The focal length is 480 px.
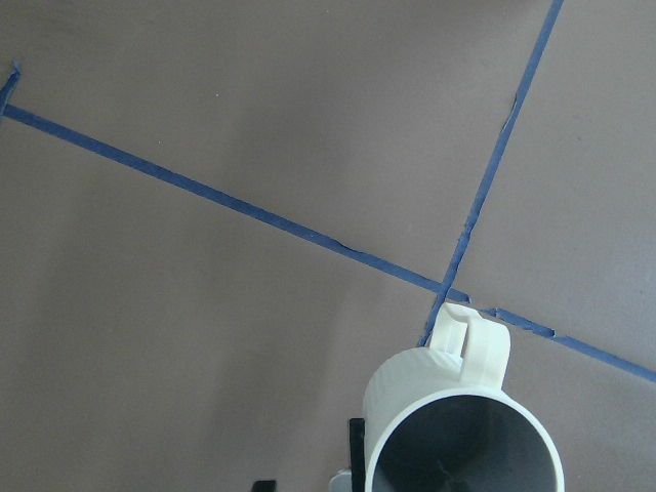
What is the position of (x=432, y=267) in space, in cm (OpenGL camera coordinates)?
(9.6, -1.7, -44.1)

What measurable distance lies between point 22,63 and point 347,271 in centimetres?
31.1

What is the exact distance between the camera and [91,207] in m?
0.387

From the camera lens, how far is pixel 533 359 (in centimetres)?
46.6

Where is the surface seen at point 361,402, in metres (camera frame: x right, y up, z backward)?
(0.030, -0.141, -0.437)

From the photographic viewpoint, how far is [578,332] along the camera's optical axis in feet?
1.550

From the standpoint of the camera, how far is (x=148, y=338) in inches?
15.77

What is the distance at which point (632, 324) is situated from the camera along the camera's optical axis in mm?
483

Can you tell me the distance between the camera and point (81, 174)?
0.384 metres

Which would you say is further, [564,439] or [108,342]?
[564,439]

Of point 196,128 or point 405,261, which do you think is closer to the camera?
point 196,128

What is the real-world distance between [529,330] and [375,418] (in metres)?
0.317

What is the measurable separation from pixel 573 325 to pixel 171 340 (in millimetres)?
381

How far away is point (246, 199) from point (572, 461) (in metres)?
0.415

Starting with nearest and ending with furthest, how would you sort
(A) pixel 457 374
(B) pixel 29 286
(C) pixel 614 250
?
(A) pixel 457 374 → (B) pixel 29 286 → (C) pixel 614 250

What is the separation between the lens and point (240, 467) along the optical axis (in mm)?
421

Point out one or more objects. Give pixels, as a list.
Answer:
- cup [462,435]

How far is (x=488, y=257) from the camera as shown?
45.1cm
